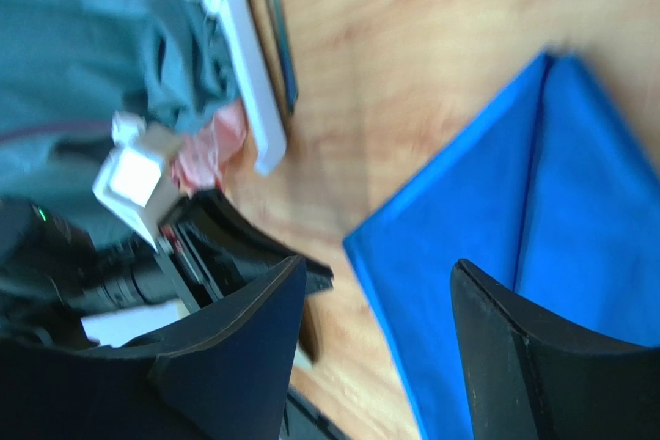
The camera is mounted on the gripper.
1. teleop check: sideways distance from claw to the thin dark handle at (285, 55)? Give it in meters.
left: 0.084 meters
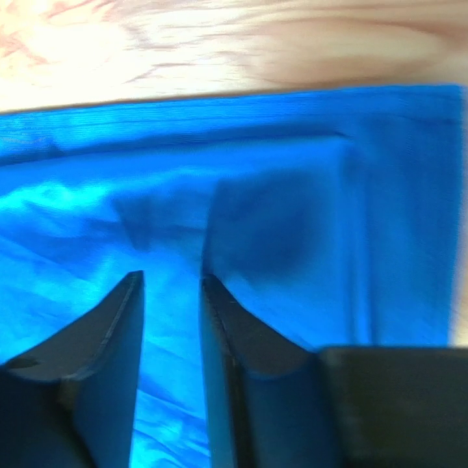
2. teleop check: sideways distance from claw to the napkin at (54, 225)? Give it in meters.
left: 0.046 meters
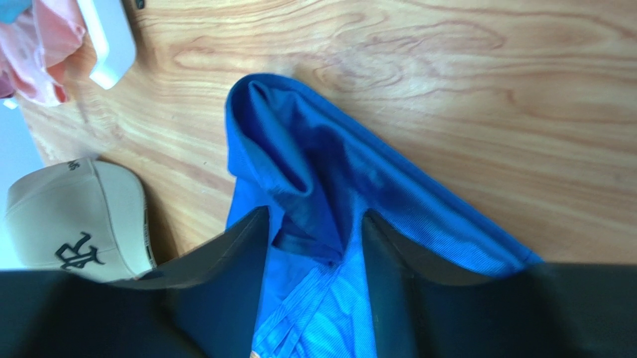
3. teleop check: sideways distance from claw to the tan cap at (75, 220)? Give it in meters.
left: 0.274 meters
